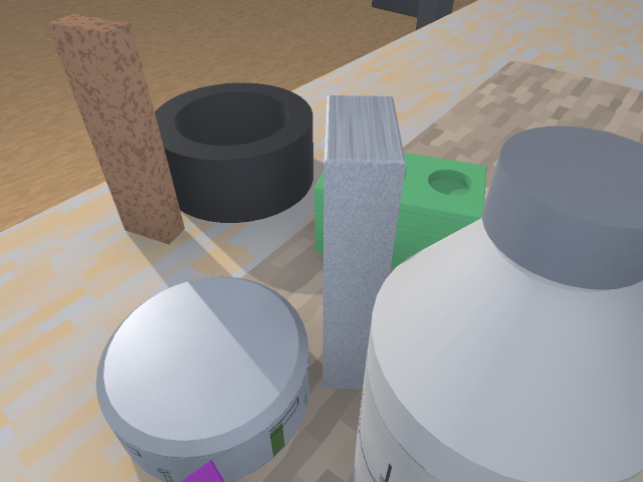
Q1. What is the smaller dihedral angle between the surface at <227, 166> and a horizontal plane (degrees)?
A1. Roughly 90°.

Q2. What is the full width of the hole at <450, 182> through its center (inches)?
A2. Roughly 1.0 inches.

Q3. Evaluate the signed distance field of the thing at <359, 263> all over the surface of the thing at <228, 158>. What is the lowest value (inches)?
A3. Roughly 3.6 inches.

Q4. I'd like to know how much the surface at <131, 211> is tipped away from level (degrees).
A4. Roughly 90°.

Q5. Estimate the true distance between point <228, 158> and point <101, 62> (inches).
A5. Roughly 3.2 inches.

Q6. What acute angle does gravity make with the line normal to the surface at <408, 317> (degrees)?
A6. Roughly 56°.

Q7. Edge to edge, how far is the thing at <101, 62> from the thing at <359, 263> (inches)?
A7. Roughly 4.4 inches.

